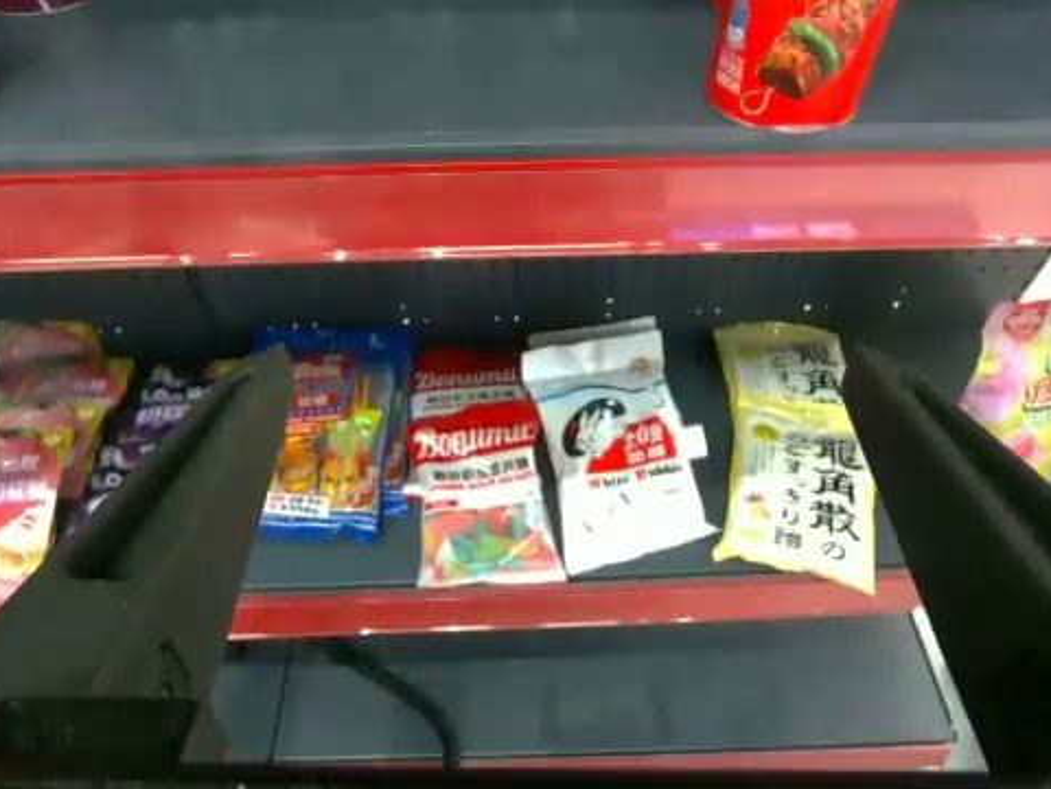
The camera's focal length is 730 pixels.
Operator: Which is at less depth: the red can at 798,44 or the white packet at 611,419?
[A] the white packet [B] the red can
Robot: B
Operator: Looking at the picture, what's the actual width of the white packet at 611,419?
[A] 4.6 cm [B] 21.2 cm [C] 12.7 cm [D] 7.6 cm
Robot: C
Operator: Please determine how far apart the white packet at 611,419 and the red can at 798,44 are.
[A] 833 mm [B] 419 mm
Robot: B
